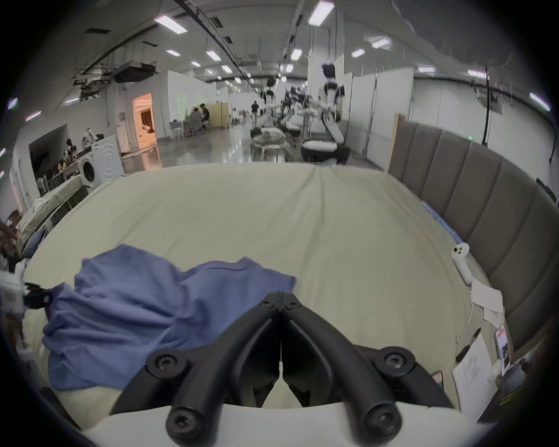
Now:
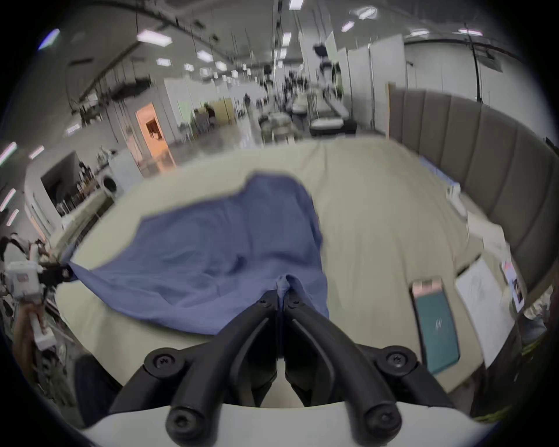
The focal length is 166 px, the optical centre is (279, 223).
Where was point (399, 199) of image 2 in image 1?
[409, 268]
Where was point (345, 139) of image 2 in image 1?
[341, 168]
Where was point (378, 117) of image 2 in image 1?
[372, 147]
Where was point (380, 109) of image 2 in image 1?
[376, 139]
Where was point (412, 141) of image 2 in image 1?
[417, 184]
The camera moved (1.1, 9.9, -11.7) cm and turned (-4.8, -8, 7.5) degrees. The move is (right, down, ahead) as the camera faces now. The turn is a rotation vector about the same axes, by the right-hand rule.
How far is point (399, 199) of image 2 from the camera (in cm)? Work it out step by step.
Match in image 1: (409, 268)
Lens distortion: too large to triangulate
Estimated depth ≈ 36.1 cm
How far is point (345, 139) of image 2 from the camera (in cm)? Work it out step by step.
Match in image 1: (341, 168)
Lens distortion: too large to triangulate
Estimated depth ≈ 75.5 cm
